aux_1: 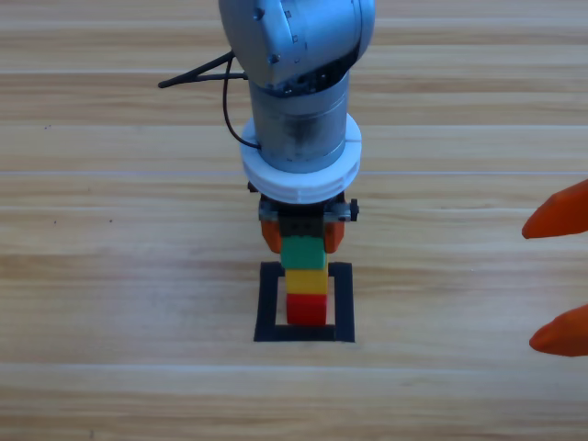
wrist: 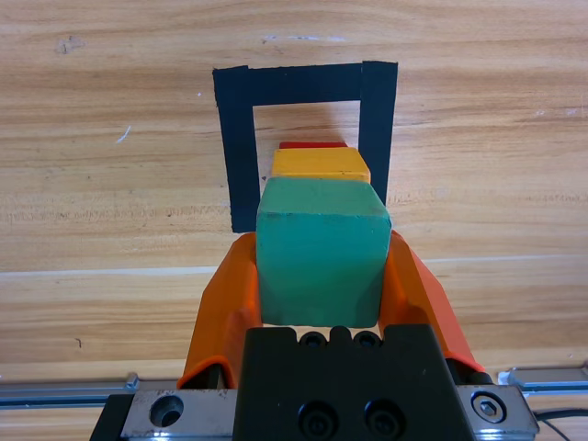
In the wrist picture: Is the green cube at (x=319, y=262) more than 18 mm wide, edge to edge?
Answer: yes
